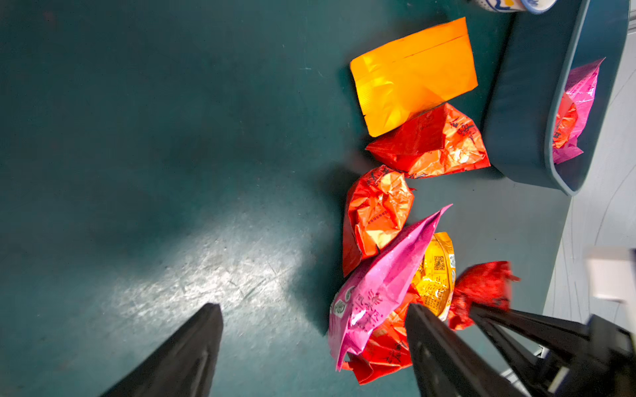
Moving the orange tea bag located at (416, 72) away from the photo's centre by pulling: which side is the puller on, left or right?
Right
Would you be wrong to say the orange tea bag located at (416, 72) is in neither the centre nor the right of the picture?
Yes
